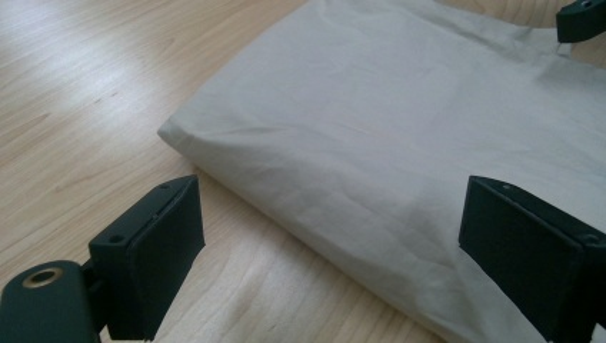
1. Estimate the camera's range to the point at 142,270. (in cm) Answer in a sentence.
In this image, the depth of the point at 142,270 is roughly 6.4 cm.
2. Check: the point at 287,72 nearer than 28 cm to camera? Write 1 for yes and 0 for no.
1
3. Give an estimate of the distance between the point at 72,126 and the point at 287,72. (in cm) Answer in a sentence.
A string stretched from the point at 72,126 to the point at 287,72 would measure 13.5 cm.
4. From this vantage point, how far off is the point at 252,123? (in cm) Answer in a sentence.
The z-distance from the camera to the point at 252,123 is 13.5 cm.
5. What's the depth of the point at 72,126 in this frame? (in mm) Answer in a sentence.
The point at 72,126 has a depth from the camera of 183 mm.
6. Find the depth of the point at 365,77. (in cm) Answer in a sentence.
The z-distance from the camera to the point at 365,77 is 16.2 cm.
